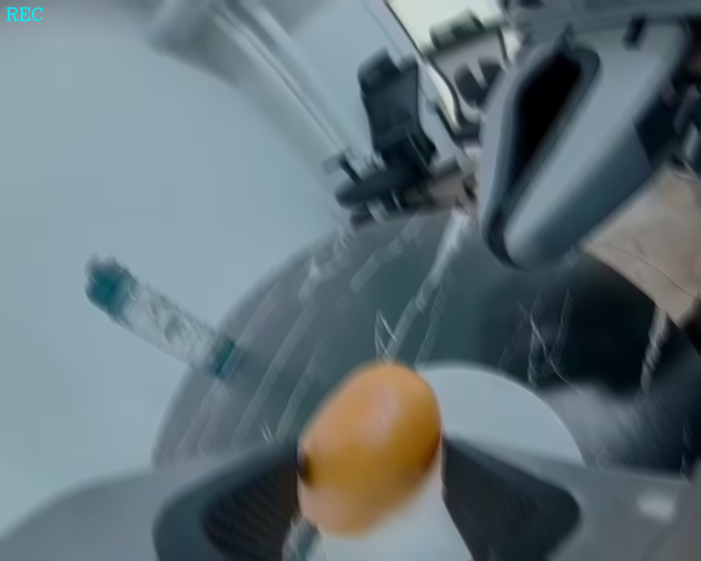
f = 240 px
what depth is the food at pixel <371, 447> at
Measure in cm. Roughly 7.5cm.
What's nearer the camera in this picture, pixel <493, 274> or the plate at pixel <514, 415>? Closer: the plate at pixel <514, 415>
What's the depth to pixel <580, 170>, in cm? It's roughly 5.0cm from the lens.
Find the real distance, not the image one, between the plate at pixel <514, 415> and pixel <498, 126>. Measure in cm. Straight line: 14.0cm.
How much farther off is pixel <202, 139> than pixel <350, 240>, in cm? Estimated 68.5cm.
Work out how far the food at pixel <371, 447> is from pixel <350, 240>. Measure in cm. I get 32.7cm.
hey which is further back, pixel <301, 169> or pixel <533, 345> That's pixel <301, 169>.
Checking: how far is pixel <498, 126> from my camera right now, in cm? The camera is 9.1cm from pixel <498, 126>.
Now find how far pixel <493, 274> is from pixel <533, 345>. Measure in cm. I'd say 7.0cm.
